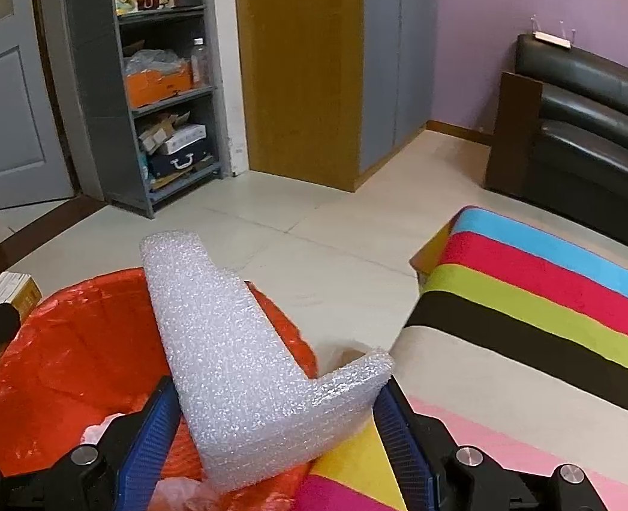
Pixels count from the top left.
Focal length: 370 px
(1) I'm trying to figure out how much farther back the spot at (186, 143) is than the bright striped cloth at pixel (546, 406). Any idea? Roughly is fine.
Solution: 1.2 m
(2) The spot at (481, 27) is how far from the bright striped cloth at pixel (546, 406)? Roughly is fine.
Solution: 2.3 m
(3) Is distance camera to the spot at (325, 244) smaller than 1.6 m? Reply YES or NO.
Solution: YES
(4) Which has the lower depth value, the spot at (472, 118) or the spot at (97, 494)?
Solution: The spot at (97, 494)
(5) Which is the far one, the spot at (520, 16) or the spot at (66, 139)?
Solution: The spot at (520, 16)
